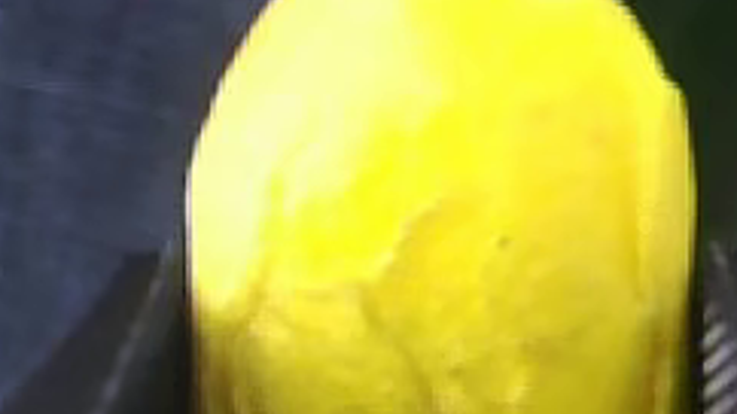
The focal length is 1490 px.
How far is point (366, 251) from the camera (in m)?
0.10
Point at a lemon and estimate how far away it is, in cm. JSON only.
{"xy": [443, 372], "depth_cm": 9.7}
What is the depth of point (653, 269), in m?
0.10
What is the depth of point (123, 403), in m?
0.09
